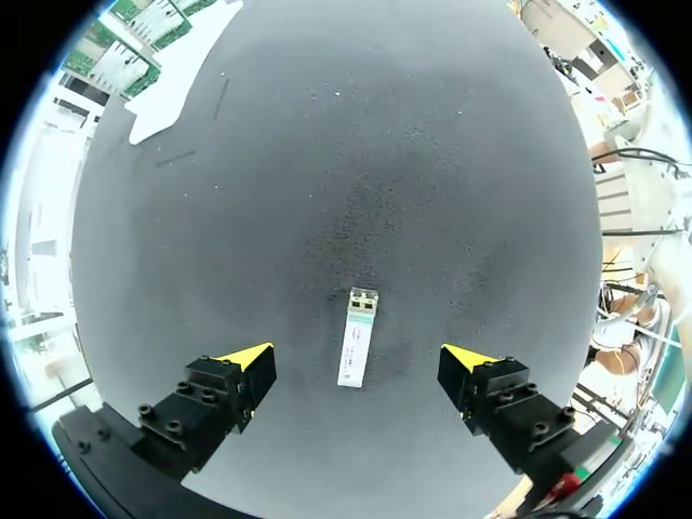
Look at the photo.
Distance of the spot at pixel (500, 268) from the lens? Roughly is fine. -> 4 in
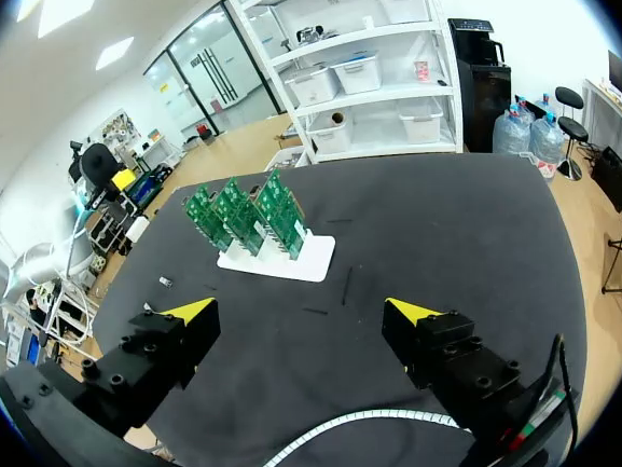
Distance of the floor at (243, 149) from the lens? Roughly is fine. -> 109 in
